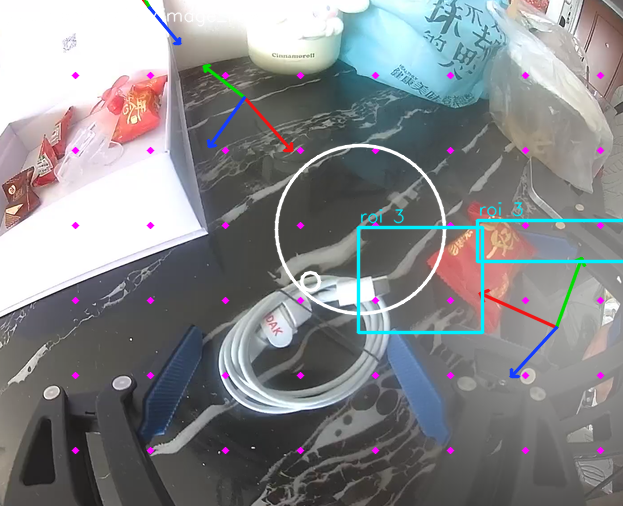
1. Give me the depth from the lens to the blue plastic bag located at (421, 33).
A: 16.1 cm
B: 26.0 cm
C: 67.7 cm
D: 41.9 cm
A
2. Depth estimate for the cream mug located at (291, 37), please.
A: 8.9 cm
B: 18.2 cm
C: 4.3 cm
B
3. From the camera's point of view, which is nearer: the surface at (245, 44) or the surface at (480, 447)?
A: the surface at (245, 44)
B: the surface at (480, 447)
B
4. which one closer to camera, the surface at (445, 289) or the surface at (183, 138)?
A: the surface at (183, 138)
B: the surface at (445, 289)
B
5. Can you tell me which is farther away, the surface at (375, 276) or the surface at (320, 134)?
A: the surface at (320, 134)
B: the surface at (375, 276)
A
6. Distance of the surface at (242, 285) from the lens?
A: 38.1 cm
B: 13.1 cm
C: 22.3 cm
B
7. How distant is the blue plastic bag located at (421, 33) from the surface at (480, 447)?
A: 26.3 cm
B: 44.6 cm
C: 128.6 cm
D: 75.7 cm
A
